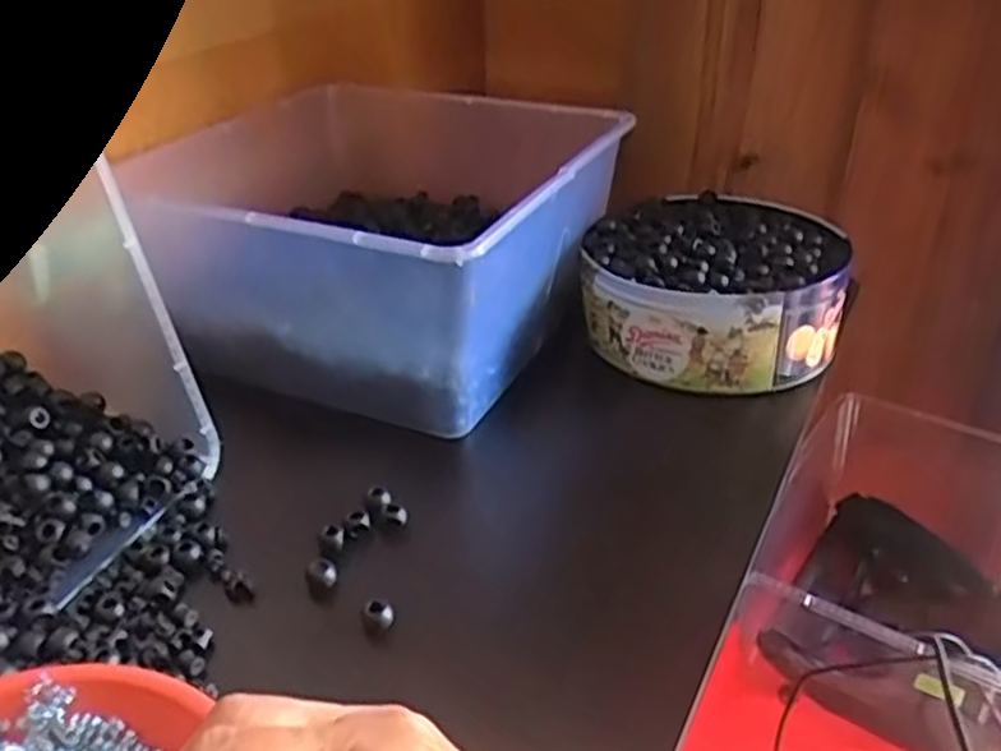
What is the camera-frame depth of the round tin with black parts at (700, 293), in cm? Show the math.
Edge pixels: (581, 293), (848, 293)
Physical size across the line of sight ≈ 20.0 cm
Size in the image = 848 - 581 = 267 px
Focal length ≈ 890 px
Distance from the camera = focal length · physical size / size in the image = 890 · 20.0 / 267 = 66.7 cm
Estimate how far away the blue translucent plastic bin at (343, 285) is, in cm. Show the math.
Edge pixels: (116, 164), (600, 217)
Physical size across the line of sight ≈ 37.3 cm
Size in the image = √((600 - 116)² + (217 - 164)²) = 487 px
Distance from the camera = focal length · physical size / size in the image = 890 · 37.3 / 487 = 68.2 cm
